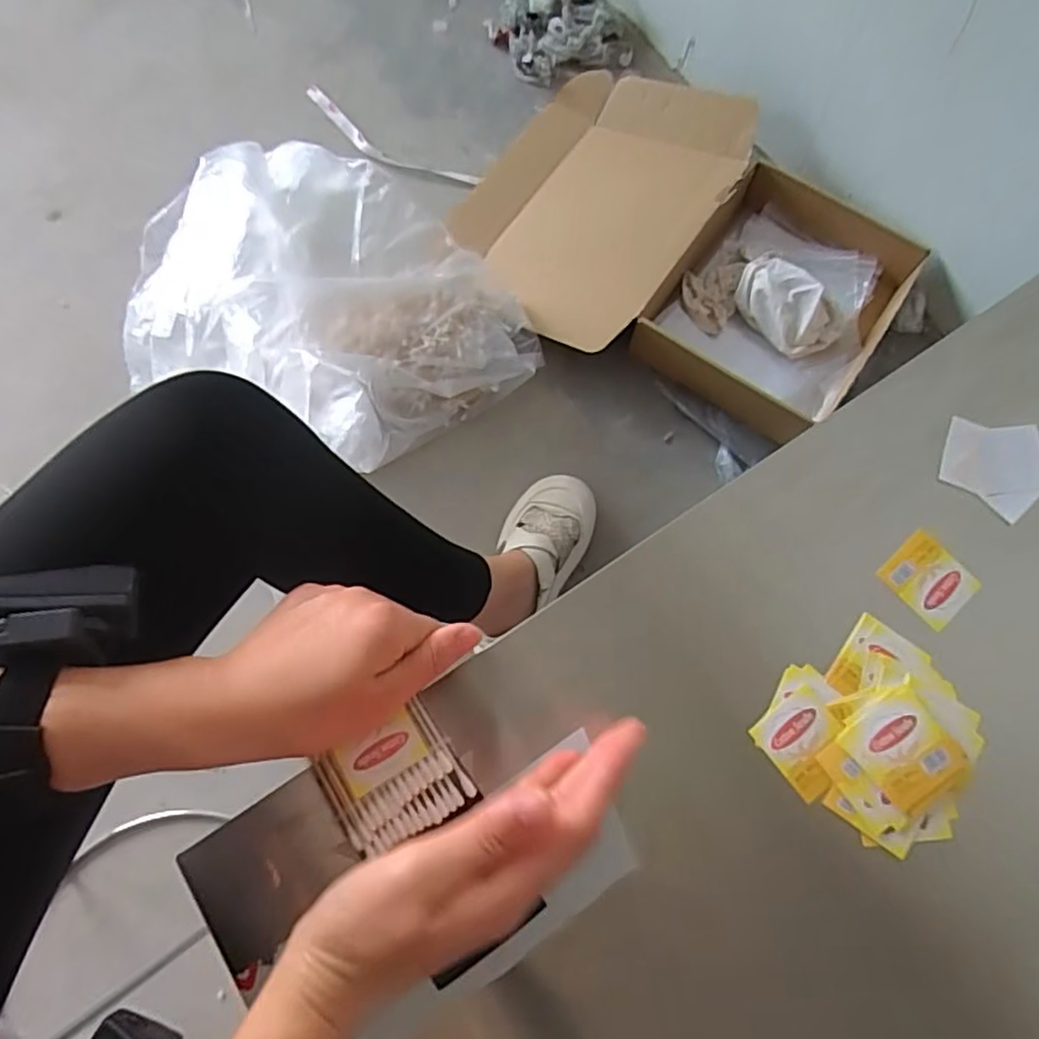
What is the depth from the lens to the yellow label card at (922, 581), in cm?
35.5
